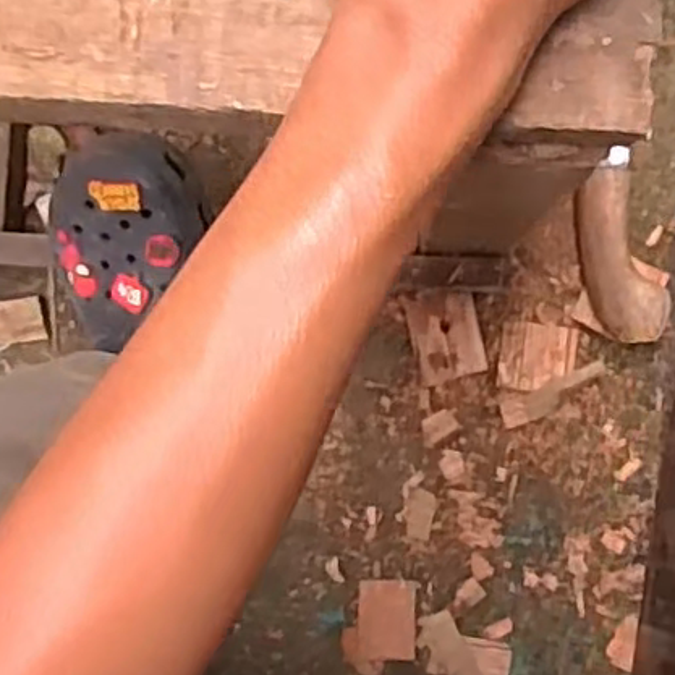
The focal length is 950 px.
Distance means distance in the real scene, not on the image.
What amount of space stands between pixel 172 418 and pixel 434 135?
10.6 cm

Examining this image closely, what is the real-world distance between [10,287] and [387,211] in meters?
0.568

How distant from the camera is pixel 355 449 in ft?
2.432

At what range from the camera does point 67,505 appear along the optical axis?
10.32 inches

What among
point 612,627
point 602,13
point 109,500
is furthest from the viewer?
point 612,627

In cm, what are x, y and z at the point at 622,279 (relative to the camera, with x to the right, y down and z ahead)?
(21.0, -4.3, 69.2)

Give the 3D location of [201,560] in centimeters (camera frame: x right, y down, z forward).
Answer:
(-3.7, 6.2, 26.1)

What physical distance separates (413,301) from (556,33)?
1.413 feet

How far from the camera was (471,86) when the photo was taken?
265mm

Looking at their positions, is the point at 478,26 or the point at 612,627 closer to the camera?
the point at 478,26

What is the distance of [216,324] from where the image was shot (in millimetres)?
265

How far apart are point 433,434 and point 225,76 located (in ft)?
1.522

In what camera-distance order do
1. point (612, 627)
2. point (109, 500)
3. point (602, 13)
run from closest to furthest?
point (109, 500) < point (602, 13) < point (612, 627)

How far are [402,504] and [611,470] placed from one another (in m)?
0.164

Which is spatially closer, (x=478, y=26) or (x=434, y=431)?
(x=478, y=26)

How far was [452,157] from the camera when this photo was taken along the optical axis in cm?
27.0

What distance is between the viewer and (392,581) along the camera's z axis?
726 millimetres

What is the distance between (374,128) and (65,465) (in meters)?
0.127

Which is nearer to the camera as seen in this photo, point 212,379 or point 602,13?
point 212,379

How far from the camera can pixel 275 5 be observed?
313mm

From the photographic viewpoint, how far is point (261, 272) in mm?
265

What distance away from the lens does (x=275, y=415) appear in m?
0.264

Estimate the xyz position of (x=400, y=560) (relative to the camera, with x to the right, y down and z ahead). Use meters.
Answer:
(0.049, 0.174, 0.728)
